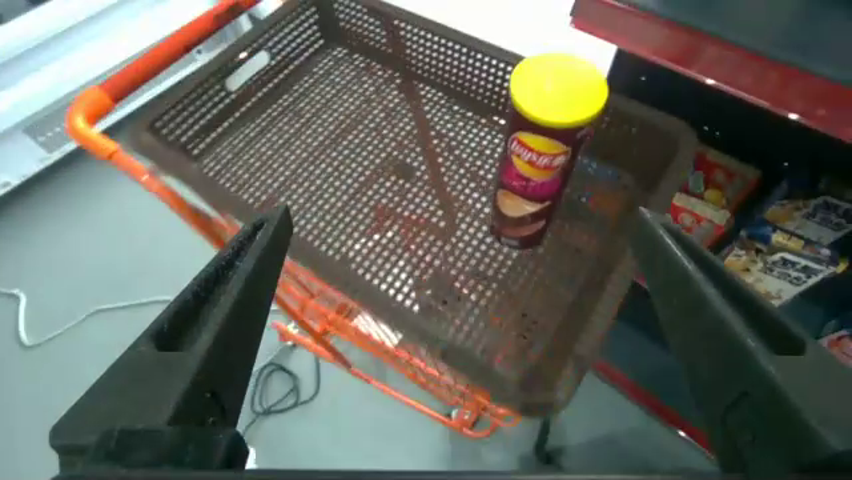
From the image, the width of the yellow lid is estimated at 7.1 cm.
